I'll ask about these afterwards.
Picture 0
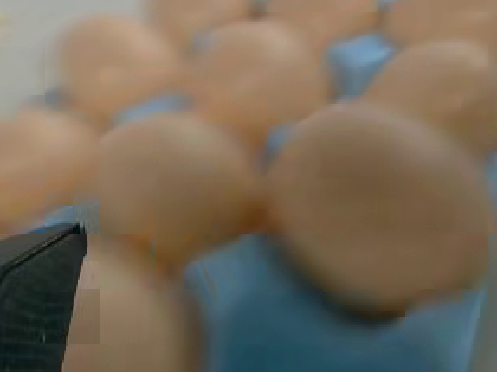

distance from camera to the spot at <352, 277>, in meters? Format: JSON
{"estimate_m": 0.134}
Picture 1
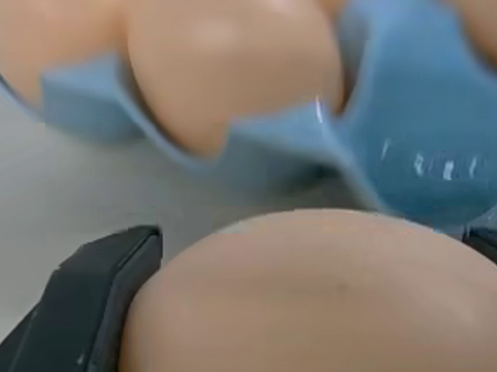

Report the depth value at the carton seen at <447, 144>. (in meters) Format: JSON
{"estimate_m": 0.128}
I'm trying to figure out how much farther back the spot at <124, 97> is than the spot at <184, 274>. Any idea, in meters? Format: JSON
{"estimate_m": 0.063}
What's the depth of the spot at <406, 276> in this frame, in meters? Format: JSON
{"estimate_m": 0.069}
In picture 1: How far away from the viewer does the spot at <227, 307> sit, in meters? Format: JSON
{"estimate_m": 0.069}
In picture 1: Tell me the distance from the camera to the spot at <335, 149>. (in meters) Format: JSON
{"estimate_m": 0.120}
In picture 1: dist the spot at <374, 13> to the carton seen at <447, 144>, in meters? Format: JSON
{"estimate_m": 0.029}
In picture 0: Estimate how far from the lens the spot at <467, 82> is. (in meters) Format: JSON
{"estimate_m": 0.169}
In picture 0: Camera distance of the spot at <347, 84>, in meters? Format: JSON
{"estimate_m": 0.201}
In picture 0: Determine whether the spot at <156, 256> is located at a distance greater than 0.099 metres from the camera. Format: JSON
{"estimate": true}
